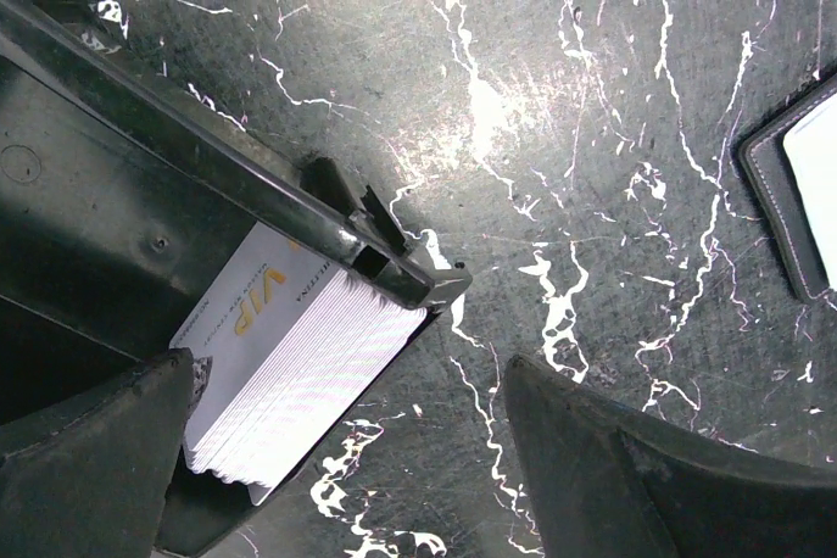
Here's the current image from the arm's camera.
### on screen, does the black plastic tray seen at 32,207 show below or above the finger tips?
Above

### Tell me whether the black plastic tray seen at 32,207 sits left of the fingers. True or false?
True

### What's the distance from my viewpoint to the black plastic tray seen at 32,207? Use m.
~0.177 m

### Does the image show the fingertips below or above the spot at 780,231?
Below

